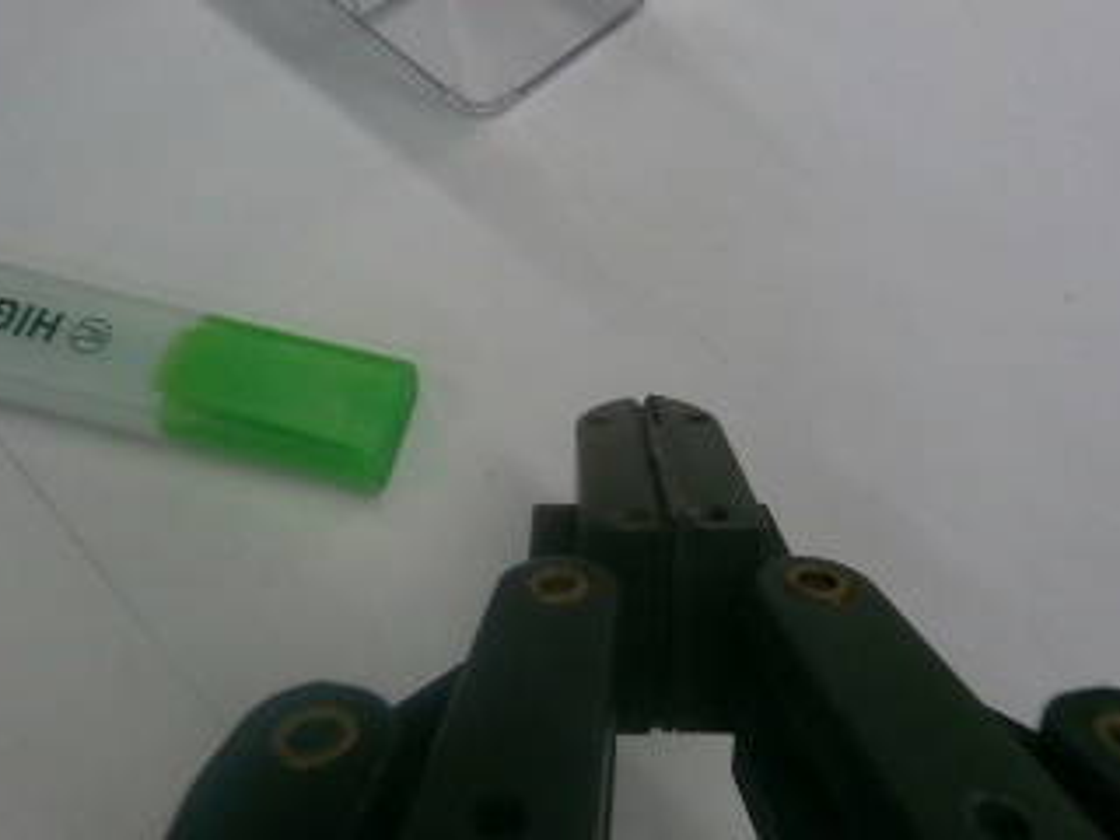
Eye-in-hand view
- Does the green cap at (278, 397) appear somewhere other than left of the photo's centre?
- no
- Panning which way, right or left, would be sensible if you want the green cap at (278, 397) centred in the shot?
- left
